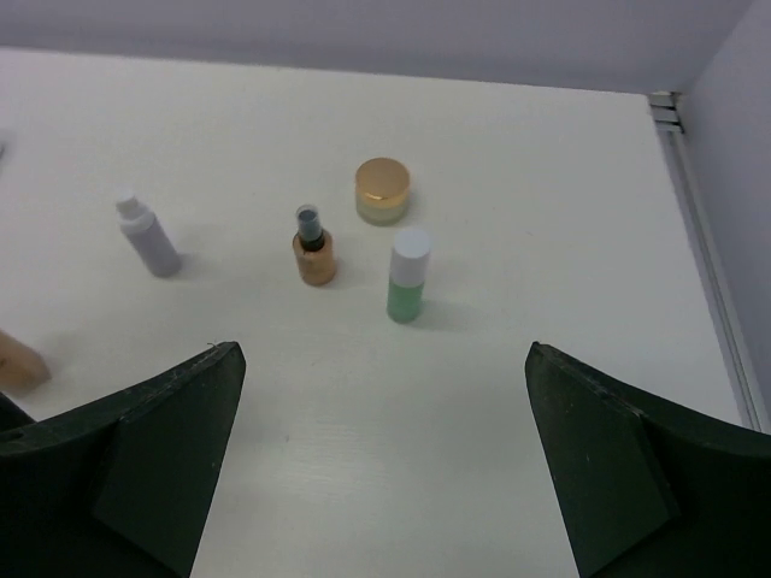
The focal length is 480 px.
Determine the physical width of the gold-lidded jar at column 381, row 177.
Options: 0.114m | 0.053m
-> 0.053m
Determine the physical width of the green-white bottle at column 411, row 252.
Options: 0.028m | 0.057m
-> 0.028m
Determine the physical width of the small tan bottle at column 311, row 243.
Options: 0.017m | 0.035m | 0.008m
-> 0.035m
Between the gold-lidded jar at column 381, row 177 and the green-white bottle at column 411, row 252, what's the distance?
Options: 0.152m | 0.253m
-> 0.152m
